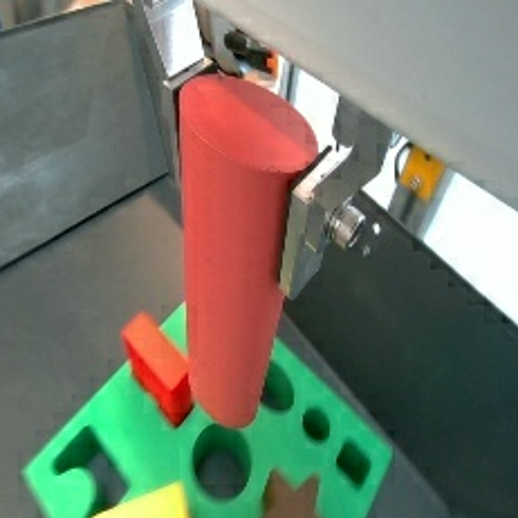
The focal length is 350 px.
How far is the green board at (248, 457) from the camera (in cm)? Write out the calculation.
Real size ≈ 31.0 cm
Edges: (34, 457), (389, 457)
Size in the image = 389 − 34 = 355 px
Depth = focal length × real size / size in the image = 350 × 31.0 / 355 = 30.6 cm
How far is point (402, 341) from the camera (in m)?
0.341
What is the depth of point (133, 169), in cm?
53.4
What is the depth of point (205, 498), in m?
0.287
